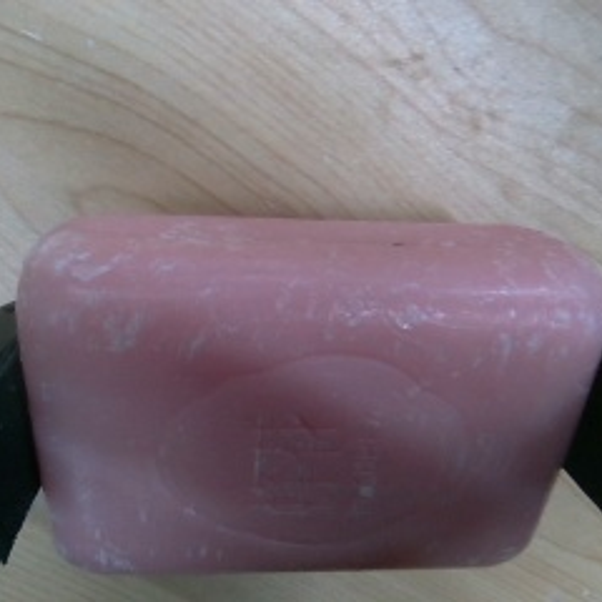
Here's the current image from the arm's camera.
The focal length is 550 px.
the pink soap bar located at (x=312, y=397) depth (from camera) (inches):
2.6
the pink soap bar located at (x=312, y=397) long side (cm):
7.1
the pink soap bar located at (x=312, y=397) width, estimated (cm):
4.9
